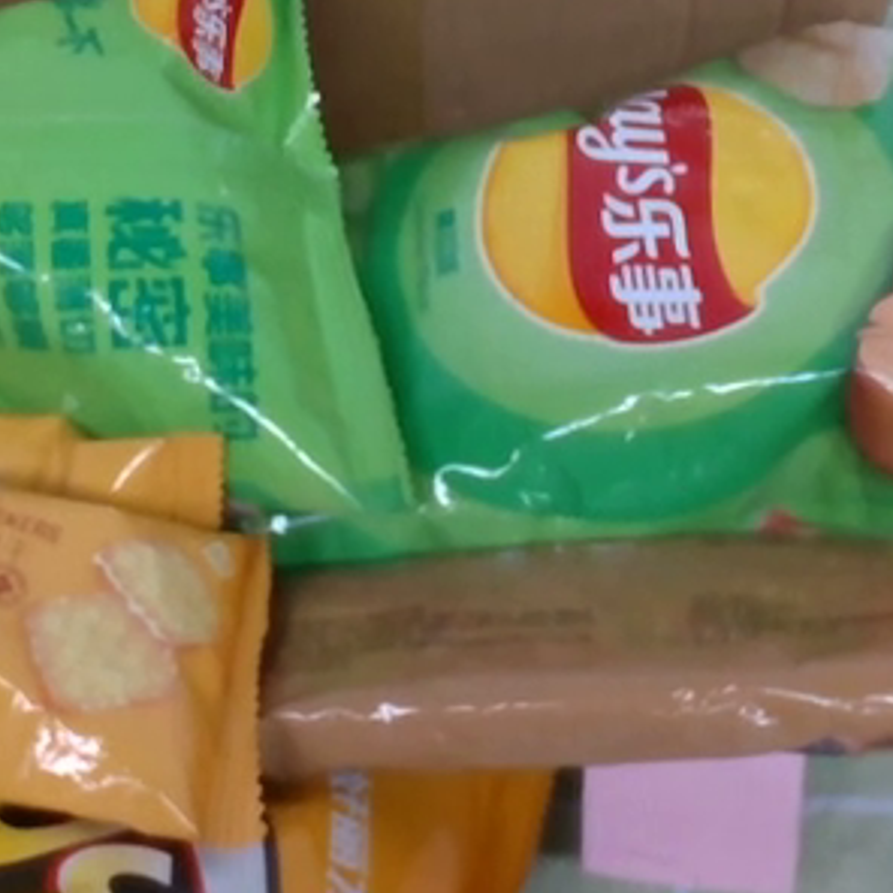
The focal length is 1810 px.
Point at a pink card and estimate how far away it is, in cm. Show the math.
Location: (683, 822)
Edges: (583, 828), (800, 828)
Apparent span = 800 - 583 = 217 px
Actual span ≈ 3.6 cm
Depth = focal length · actual span / apparent span = 1810 · 3.6 / 217 = 30.0 cm
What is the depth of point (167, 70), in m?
0.35
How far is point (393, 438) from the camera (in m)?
0.33
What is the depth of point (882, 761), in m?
0.35
